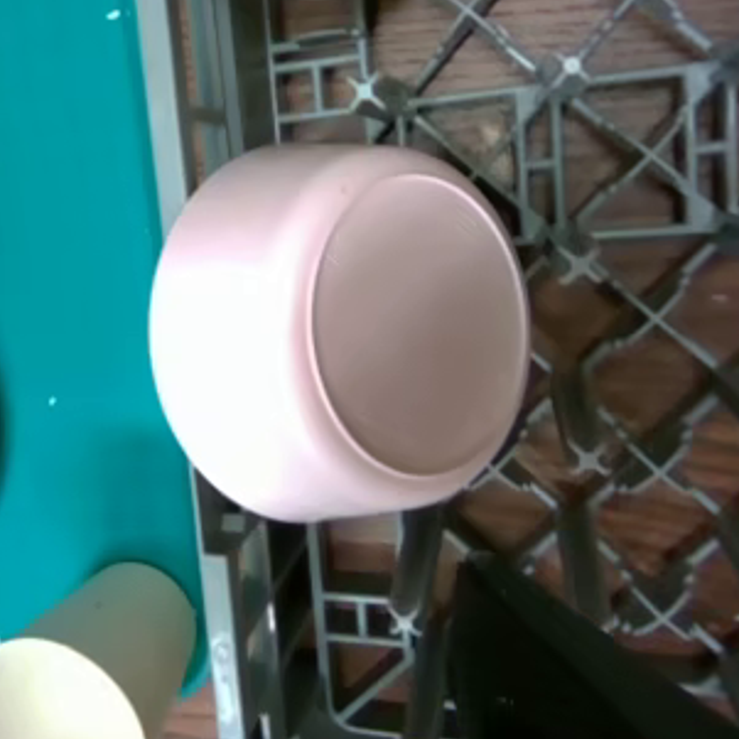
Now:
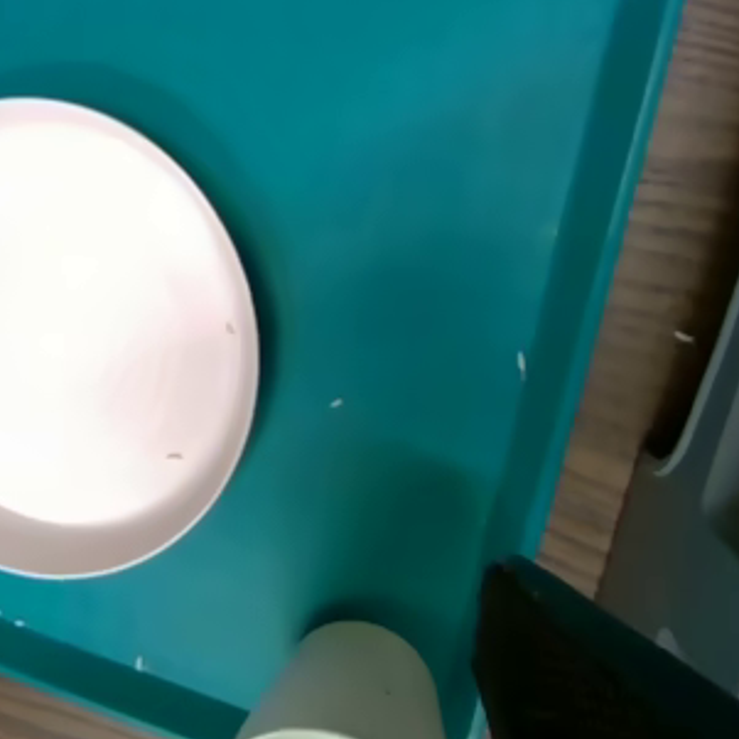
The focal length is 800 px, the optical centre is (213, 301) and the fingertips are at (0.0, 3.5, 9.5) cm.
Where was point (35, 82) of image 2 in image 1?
out of view
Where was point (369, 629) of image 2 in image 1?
[127, 566]
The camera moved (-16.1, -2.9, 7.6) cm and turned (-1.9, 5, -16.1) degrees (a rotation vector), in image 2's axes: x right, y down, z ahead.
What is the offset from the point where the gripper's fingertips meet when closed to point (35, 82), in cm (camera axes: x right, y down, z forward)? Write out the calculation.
Match in image 1: out of view, so can't triangulate
Depth by eye ≈ 31.4 cm
Right of the camera = (x − centre x) × depth ÷ focal length = (35 − 213) × 31.4 ÷ 800 = -7.0 cm
Down from the camera = (y − centre y) × depth ÷ focal length = (82 − 301) × 31.4 ÷ 800 = -8.6 cm
Offset = (right, down, depth) − fingertips = (-7.0, -8.6, 31.4) − (0.0, 3.5, 9.5) = (-7.0, -12.1, 21.9) cm
Between the fingers? no
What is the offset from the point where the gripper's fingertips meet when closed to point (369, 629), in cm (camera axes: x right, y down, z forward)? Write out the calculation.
Match in image 1: (127, 566)
Lens distortion: small
With the camera's turn undone = (127, 566) rotated by (1.9, -5, 16.1) degrees = (-10, 497)
Shift in x = -10 − 369 = -379 px
Pixels from centre = -10 − 213 = -223 px
Depth = (focal length × move right − pixels from centre × move ahead) ÷ shift = (800 × (-16.1) − (-223) × 7.6) ÷ (-379) = (-12880 − (-1694.8)) ÷ (-379) = -11185.2 ÷ (-379) = 29.5 cm
Right of the camera ≈ 5.8 cm
Down from the camera ≈ 12.3 cm
Offset = (right, down, depth) − fingertips = (5.8, 12.3, 29.5) − (0.0, 3.5, 9.5) = (5.8, 8.8, 20.0) cm
Between the fingers? no
